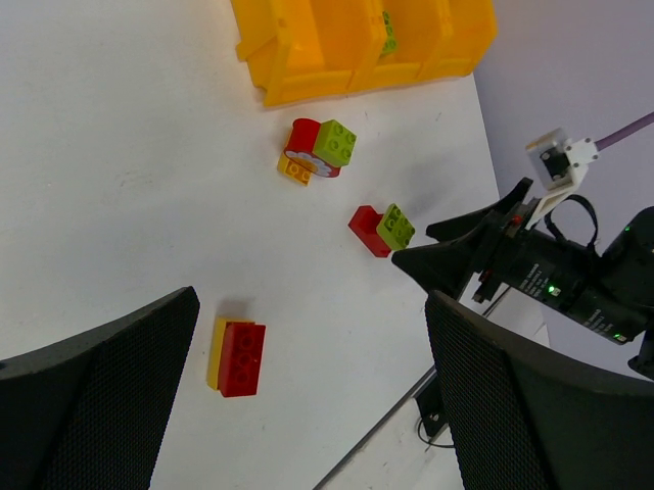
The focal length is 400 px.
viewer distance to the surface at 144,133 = 0.335 metres
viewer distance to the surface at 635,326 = 0.309 metres
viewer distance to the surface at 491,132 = 0.695 metres
